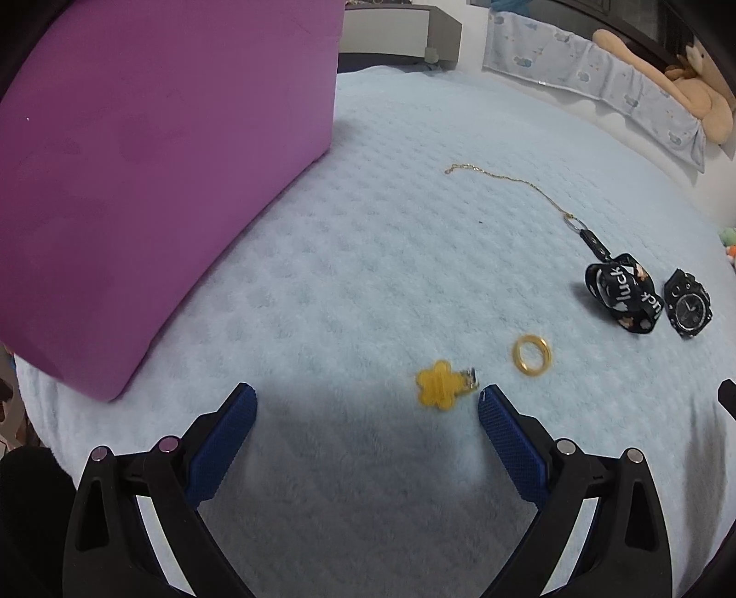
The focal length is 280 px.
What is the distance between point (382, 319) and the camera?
137 millimetres

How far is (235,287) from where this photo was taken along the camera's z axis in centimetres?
14.6

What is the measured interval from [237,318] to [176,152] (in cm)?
8.9

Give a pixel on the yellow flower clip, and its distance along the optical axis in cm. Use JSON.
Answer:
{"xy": [438, 390], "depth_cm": 11.1}

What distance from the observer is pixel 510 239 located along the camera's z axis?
17.9 cm

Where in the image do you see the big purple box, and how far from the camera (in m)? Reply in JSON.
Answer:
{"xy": [152, 175], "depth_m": 0.082}

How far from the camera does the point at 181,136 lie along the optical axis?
86 millimetres

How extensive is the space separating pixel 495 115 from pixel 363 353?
528 mm

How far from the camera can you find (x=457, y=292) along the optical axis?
14.9 cm

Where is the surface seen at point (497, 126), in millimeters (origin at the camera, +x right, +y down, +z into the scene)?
(209, -292, 351)

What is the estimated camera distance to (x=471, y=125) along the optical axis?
335 mm

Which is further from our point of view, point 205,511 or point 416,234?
point 416,234

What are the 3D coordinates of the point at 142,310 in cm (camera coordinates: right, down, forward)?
(-11.1, 0.1, 10.6)

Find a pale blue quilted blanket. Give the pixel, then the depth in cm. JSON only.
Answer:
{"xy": [368, 221], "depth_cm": 18.2}

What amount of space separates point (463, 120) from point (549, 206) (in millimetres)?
238

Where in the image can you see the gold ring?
(532, 355)

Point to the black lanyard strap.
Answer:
(623, 296)

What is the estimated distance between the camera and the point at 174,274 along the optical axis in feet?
0.400

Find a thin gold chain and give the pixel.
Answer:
[510, 179]

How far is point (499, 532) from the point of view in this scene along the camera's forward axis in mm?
78

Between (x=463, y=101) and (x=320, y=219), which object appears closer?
(x=320, y=219)

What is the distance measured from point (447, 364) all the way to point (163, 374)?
0.138 meters

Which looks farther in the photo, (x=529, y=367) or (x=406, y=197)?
(x=406, y=197)
